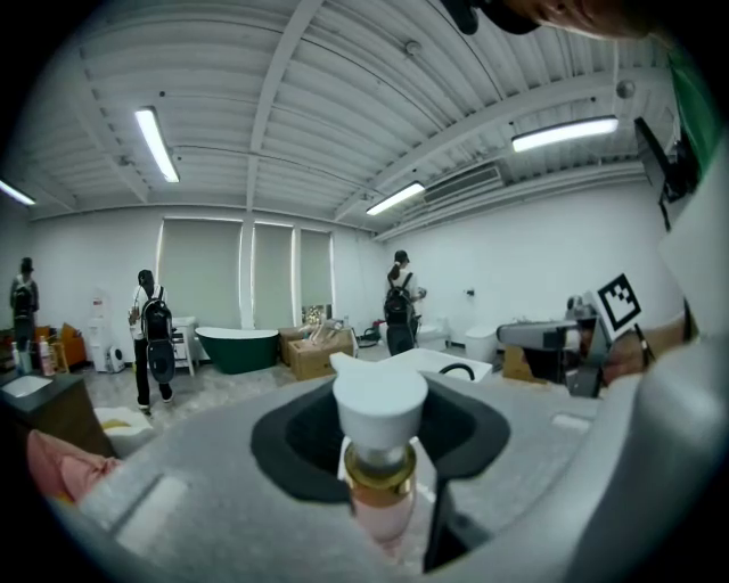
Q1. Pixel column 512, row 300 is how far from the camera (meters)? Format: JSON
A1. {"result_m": 2.36}

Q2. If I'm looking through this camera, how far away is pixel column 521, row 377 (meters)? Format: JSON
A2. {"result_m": 1.57}

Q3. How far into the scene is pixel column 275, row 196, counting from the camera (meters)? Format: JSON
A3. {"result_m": 2.61}

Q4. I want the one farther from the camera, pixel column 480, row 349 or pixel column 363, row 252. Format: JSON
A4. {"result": "pixel column 363, row 252"}

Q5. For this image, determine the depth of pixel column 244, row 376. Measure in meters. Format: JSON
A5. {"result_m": 1.95}

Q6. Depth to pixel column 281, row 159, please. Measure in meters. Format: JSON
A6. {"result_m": 1.57}

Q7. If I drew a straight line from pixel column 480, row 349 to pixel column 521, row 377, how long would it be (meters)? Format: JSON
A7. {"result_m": 0.69}

